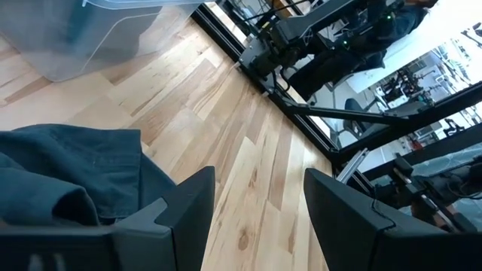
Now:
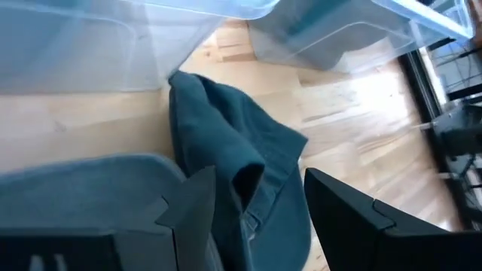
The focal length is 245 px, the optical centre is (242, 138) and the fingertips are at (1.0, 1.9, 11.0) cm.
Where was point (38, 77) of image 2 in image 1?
out of view
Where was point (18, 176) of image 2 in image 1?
out of view
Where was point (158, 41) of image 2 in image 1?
out of view
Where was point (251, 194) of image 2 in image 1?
[89, 214]
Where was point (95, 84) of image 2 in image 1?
out of view
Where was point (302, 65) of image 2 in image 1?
[105, 65]
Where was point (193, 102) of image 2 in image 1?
out of view
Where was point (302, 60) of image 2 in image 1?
[102, 61]
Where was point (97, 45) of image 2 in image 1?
out of view
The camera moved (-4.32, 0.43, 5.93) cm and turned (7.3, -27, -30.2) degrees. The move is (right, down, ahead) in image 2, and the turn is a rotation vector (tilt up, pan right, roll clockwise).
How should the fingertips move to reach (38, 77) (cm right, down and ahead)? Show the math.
In image 1: out of view, so can't triangulate
Depth by eye ≈ 15.5 cm
Right of the camera ≈ -13.2 cm
Down from the camera ≈ -3.9 cm
From the fingertips = (right, down, depth) − fingertips = (-13.2, -3.9, 15.5) − (1.0, 1.9, 11.0) = (-14.2, -5.8, 4.5) cm
Between the fingers? no
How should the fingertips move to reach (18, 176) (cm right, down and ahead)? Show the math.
In image 1: out of view, so can't triangulate
Depth by eye ≈ 15.4 cm
Right of the camera ≈ -14.3 cm
Down from the camera ≈ 2.4 cm
From the fingertips = (right, down, depth) − fingertips = (-14.3, 2.4, 15.4) − (1.0, 1.9, 11.0) = (-15.3, 0.5, 4.4) cm
Between the fingers? no
